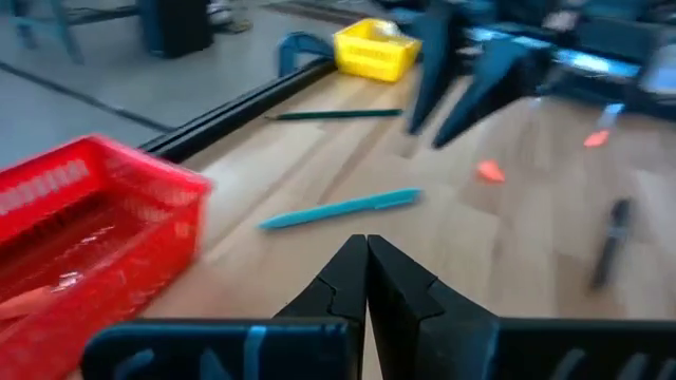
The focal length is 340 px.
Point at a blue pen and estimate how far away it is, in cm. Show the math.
Location: (399, 196)
Endpoints: (259, 225), (419, 193)
Size in the image = √((419 − 259)² + (225 − 193)²) = 163 px
Actual size ≈ 14.2 cm
Depth = focal length × actual size / size in the image = 340 × 14.2 / 163 = 29.6 cm
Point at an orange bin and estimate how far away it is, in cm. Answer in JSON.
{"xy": [101, 206], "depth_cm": 24.8}
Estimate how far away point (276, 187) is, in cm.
30.3
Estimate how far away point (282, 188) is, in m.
0.302
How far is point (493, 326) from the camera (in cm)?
3.7
